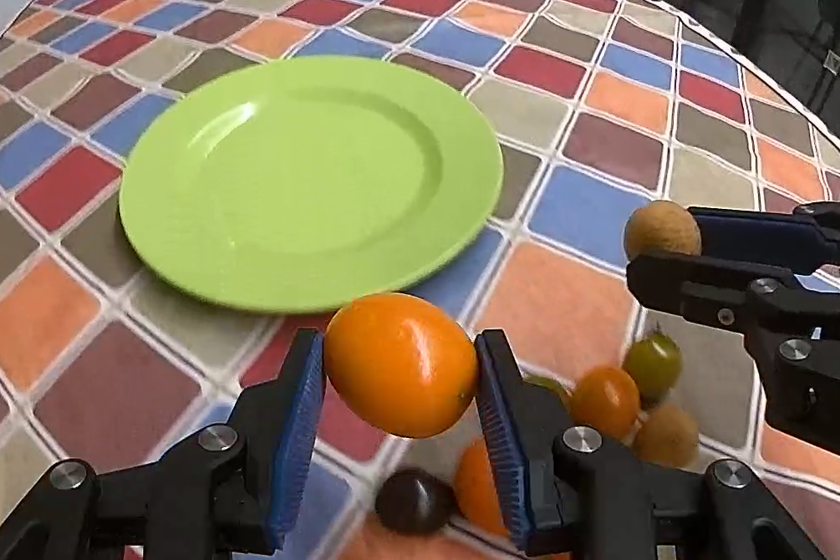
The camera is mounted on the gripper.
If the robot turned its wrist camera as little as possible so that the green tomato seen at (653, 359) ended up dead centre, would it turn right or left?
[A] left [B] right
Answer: B
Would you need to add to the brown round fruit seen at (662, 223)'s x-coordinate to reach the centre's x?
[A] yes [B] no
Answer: B
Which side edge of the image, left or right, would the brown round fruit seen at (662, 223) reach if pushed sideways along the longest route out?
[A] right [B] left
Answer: B
